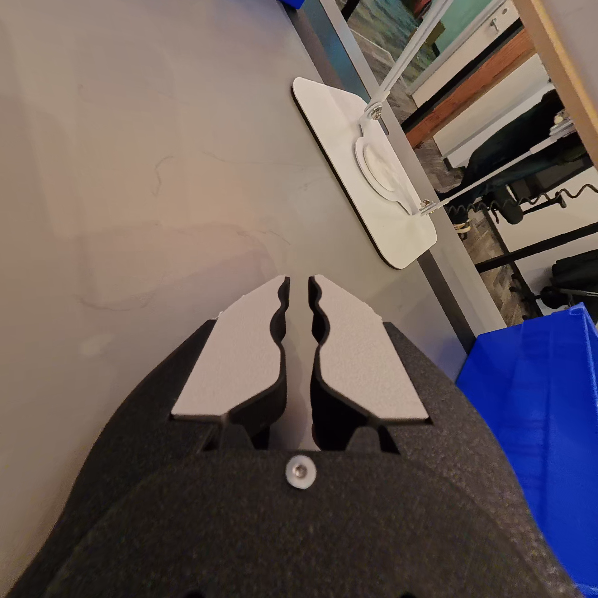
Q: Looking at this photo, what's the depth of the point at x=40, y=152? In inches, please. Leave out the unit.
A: 4.4
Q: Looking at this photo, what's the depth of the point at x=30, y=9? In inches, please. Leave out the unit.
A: 5.1
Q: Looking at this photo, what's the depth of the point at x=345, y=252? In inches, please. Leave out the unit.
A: 8.8
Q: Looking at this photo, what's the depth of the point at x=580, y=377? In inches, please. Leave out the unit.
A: 6.9
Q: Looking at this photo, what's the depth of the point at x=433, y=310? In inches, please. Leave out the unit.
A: 11.3
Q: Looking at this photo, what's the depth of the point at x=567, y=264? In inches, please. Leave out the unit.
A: 115.9
